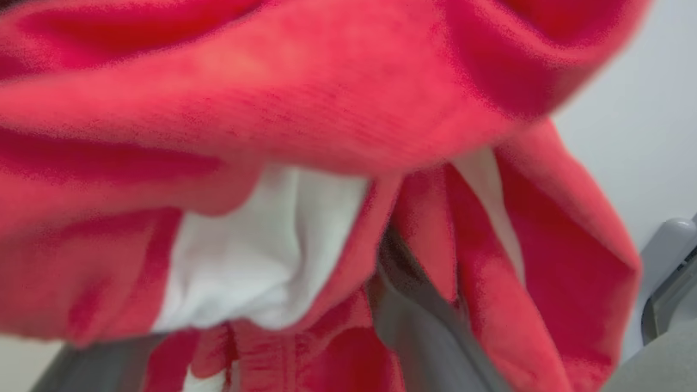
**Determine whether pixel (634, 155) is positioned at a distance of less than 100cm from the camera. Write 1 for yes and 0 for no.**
1

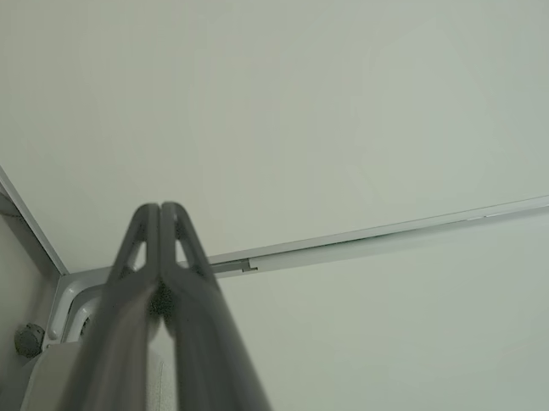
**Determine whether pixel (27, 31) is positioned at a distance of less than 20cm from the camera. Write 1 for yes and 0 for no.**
0

